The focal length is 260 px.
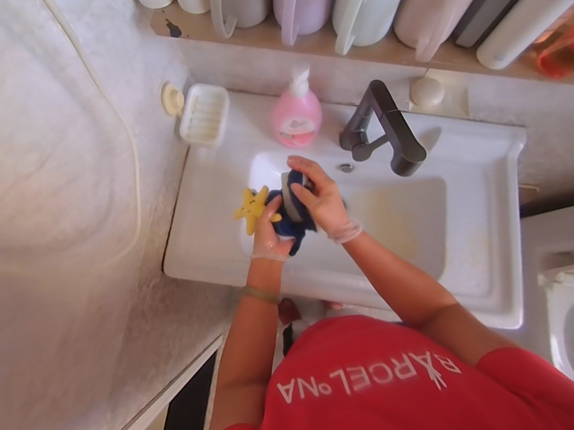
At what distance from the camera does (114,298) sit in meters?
0.434

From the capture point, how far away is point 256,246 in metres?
0.435

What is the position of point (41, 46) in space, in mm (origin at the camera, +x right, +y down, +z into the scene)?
(-255, -176, 265)

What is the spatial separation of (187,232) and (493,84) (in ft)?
2.420

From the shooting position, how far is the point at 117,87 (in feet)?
1.232

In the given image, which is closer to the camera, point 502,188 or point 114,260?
point 114,260

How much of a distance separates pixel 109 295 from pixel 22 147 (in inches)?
10.29

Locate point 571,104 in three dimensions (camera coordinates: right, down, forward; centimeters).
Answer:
(61.0, -23.7, 54.9)

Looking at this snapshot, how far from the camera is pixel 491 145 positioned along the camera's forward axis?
2.021ft

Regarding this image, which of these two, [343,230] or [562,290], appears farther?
[562,290]

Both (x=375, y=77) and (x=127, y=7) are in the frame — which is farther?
(x=375, y=77)

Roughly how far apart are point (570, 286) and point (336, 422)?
122.7cm

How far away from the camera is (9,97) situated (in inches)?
9.61

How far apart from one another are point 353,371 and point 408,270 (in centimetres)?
17.4

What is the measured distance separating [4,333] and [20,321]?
17 mm

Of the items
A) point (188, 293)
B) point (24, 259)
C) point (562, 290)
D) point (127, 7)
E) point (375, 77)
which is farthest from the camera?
point (562, 290)

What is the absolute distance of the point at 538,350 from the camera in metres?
0.976

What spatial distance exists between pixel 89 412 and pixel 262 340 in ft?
1.028

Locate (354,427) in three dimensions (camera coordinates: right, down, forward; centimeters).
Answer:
(5.9, 18.5, 22.2)

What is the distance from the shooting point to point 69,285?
33.9cm

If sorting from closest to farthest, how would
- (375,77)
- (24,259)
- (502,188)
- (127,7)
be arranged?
(24,259)
(127,7)
(375,77)
(502,188)

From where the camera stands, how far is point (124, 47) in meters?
0.381

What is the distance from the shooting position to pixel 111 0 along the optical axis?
0.347 m
